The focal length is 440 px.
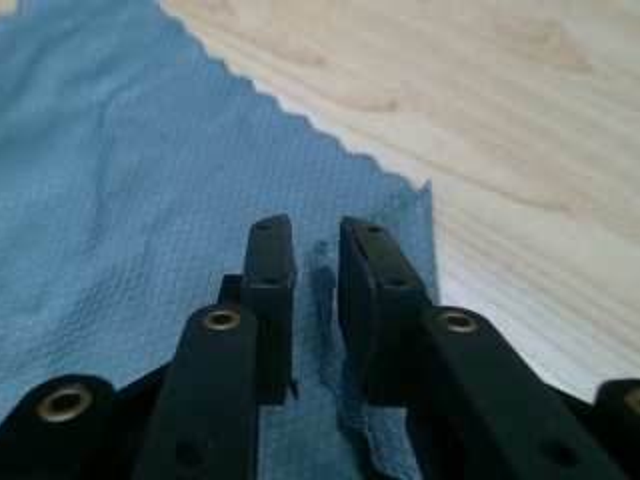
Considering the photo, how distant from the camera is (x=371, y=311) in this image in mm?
76

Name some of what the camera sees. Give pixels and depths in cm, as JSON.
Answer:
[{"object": "cloth", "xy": [321, 301], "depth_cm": 10.9}]

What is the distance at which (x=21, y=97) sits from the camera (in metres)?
0.149

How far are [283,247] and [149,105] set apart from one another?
0.098 meters

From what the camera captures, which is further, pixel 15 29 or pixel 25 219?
pixel 15 29

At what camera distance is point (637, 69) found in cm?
17.5

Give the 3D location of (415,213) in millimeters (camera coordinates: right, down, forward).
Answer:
(29, -8, 140)

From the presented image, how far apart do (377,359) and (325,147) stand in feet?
0.297

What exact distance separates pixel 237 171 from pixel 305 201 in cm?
2.7

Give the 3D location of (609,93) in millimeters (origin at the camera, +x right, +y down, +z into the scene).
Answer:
(105, -54, 169)

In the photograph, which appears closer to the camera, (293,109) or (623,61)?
(293,109)

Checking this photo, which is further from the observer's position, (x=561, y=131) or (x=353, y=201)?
(x=561, y=131)

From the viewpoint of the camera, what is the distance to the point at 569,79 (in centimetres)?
17.0

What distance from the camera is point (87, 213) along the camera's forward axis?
0.434 ft

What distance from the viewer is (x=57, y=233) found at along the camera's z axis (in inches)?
5.07

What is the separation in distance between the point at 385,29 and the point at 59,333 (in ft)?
0.519

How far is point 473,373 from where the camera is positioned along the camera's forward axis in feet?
0.200

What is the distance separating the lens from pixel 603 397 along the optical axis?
0.202 ft
